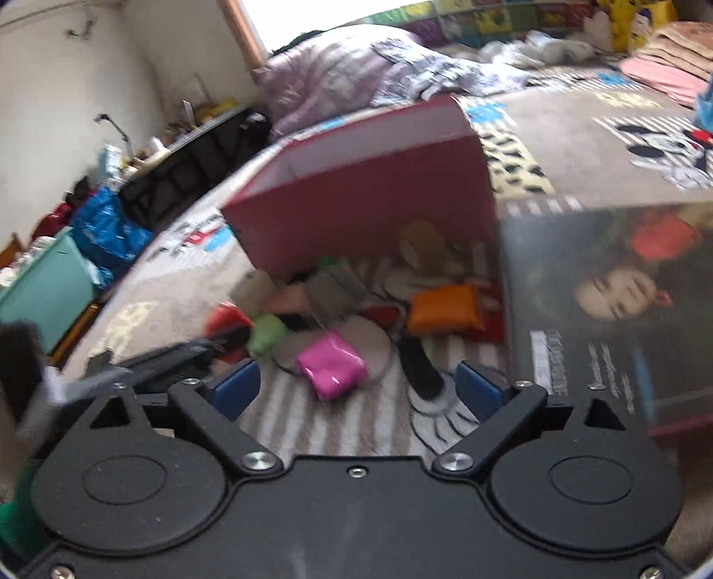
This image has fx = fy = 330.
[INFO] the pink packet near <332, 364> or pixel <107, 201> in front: The pink packet near <332, 364>
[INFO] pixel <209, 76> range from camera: 64 inches
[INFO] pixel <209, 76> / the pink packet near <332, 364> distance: 85 inches
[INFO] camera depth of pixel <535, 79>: 31 inches
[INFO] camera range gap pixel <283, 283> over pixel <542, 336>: 8 inches
